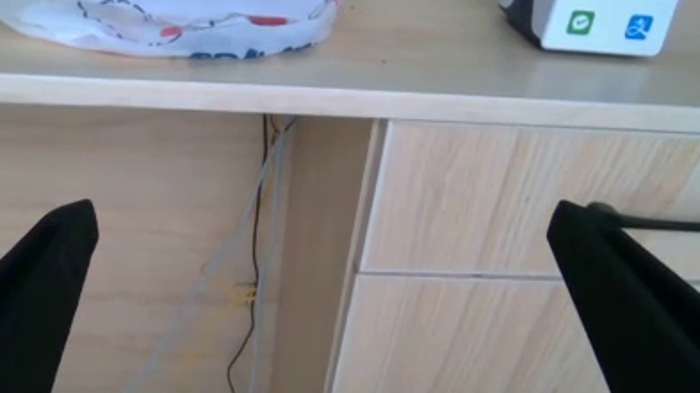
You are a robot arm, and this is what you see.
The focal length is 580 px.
In this photo, of the spot at pixel (289, 239) and the spot at pixel (191, 265), the one closer to the camera is the spot at pixel (289, 239).
Relative to the camera, the spot at pixel (683, 207) sits at a depth of 46.6 cm.
In the real scene, the spot at pixel (683, 207) and the spot at pixel (260, 143) are separated by 58.1 cm, point to point.
